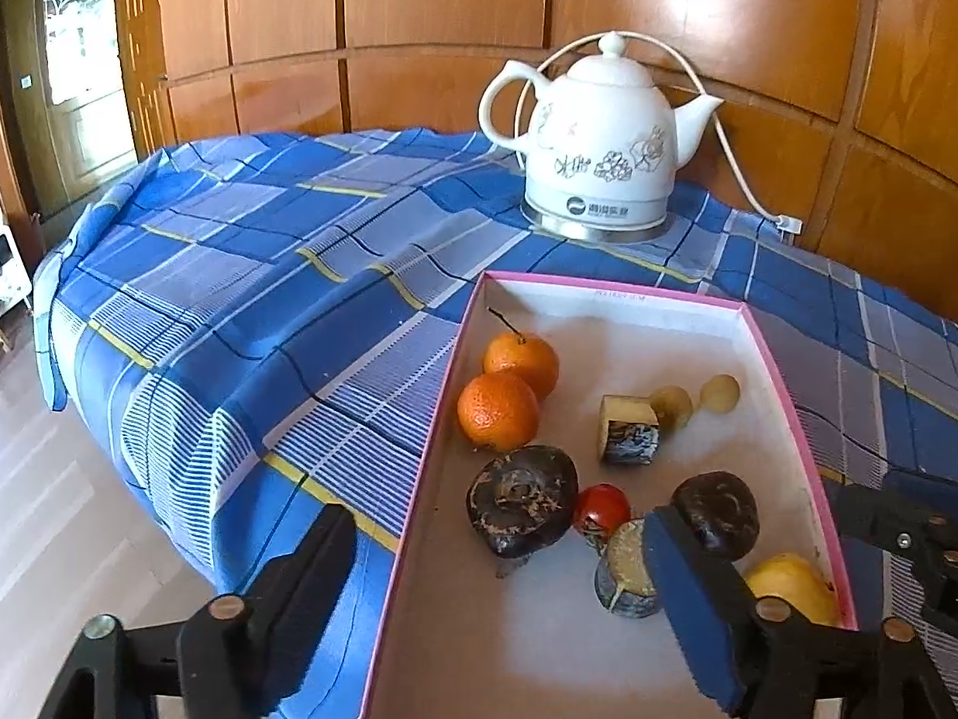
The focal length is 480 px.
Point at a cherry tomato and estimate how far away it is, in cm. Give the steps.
Position in the image: (603, 507)
Opposite edges: (581, 533), (621, 489)
Size in the image = √((621 - 581)² + (533 - 489)²) = 59 px
Real size ≈ 2.5 cm
Distance from the camera = focal length · real size / size in the image = 480 · 2.5 / 59 = 20.3 cm
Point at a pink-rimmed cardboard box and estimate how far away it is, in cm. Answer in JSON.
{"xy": [734, 430], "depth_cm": 25.1}
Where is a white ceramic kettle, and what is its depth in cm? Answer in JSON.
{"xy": [603, 146], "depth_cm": 36.6}
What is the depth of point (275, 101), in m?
0.770
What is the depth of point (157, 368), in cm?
26.8
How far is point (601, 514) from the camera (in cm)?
18.8
